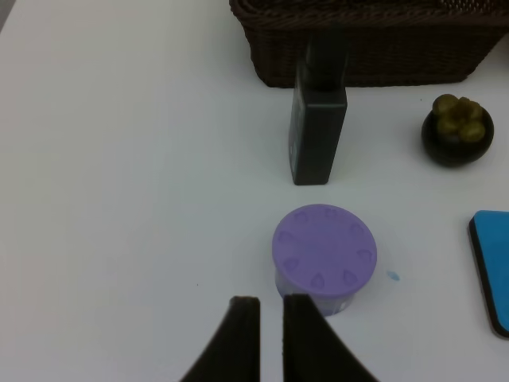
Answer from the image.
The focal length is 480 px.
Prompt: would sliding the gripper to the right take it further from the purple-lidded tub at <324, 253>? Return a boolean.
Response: false

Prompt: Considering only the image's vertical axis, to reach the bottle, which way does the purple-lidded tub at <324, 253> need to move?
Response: up

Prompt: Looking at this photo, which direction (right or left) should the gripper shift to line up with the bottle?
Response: right

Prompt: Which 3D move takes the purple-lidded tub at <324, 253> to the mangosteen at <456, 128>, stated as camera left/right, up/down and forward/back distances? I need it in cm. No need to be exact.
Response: right 13 centimeters, up 10 centimeters and forward 8 centimeters

